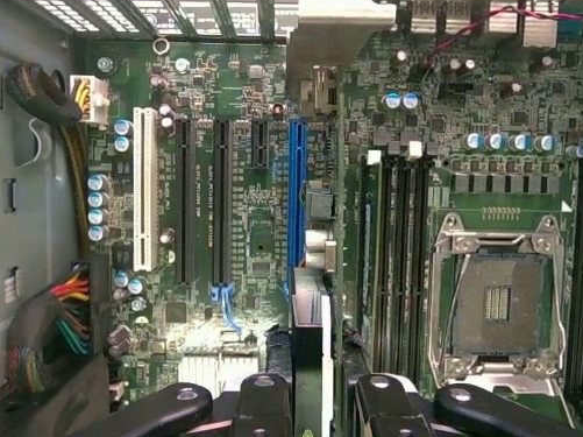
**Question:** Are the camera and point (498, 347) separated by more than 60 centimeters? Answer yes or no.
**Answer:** No

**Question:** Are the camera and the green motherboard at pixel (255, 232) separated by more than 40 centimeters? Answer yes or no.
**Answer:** No

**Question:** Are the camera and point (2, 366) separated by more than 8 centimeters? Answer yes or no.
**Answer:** Yes

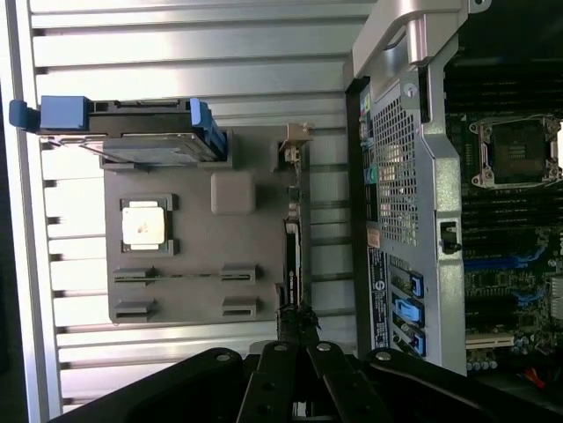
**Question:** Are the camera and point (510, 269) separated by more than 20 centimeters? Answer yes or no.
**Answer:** Yes

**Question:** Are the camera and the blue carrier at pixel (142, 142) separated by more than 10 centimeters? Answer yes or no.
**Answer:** Yes

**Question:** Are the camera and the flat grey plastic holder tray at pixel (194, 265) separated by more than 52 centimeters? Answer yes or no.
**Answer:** No

